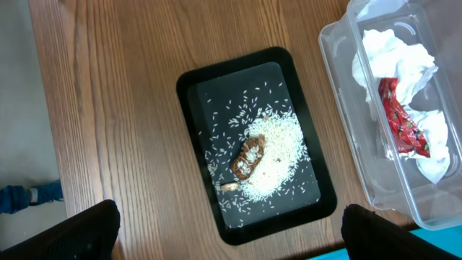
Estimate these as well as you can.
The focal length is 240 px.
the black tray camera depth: 40 cm
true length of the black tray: 29 cm
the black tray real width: 20 cm
